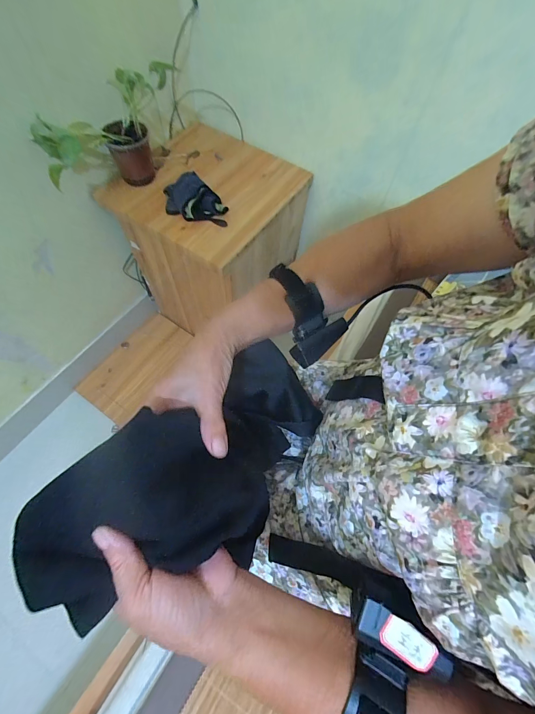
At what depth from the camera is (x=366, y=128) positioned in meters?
0.666

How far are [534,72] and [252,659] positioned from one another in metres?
0.869

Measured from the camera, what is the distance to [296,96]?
2.328ft

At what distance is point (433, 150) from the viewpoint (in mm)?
606

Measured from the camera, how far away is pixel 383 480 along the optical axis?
0.236 meters

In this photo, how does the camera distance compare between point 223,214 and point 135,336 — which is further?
point 135,336

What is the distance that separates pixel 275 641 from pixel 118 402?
917 millimetres

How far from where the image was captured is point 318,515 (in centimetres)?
35.8

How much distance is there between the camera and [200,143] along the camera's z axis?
0.829 m

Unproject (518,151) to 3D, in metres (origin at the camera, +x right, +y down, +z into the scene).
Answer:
(0.180, -0.147, 0.220)

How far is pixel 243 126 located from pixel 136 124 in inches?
11.38

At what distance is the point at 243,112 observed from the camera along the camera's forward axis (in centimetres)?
79.1

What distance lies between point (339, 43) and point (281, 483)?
29.11 inches

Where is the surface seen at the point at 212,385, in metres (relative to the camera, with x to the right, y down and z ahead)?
(-0.052, 0.027, 0.291)

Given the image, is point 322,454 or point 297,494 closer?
point 322,454

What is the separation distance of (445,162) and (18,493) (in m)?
1.358

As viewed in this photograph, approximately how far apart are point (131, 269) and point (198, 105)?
1.620ft

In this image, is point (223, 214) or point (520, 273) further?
point (223, 214)

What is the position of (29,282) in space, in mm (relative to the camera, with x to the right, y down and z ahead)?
(-591, -184, 758)

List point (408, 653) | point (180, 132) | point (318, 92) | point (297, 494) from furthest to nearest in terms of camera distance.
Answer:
1. point (180, 132)
2. point (318, 92)
3. point (297, 494)
4. point (408, 653)

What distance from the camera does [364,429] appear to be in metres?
0.294

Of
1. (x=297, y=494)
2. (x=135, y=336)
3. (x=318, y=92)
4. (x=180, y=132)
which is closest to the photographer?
(x=297, y=494)

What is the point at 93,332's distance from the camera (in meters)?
0.990
